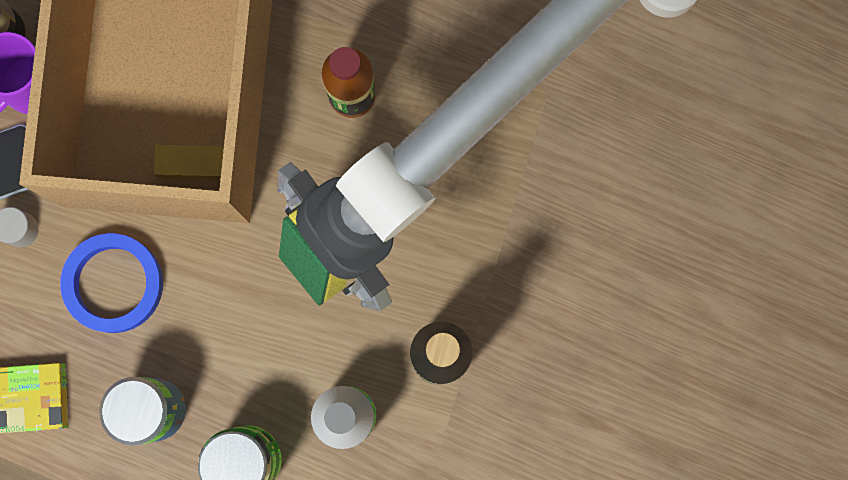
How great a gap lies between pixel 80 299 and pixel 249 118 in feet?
0.884

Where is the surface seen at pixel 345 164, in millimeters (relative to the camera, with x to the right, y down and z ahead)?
(-84, -81, 1554)

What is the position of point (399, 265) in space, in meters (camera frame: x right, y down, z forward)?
(-0.026, 0.027, 1.543)

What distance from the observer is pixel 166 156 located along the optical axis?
1.523 metres

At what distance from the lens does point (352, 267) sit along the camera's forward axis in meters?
1.232

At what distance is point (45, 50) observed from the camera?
1.392m

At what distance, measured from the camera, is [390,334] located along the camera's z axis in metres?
1.535

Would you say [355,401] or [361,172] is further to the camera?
[355,401]

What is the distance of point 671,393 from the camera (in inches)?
60.23

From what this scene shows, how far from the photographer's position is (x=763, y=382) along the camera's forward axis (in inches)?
60.30

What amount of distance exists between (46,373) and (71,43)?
34.1cm

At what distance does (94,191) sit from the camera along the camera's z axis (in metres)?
1.382

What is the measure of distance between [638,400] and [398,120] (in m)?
0.392

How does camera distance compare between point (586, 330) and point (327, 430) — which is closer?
point (327, 430)

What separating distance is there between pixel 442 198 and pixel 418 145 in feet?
1.477

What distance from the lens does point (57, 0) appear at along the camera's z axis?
55.82 inches

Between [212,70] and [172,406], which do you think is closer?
[172,406]

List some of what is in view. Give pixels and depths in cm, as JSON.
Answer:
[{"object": "can", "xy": [142, 410], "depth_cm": 140.5}, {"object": "bottle", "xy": [343, 417], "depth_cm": 138.3}]
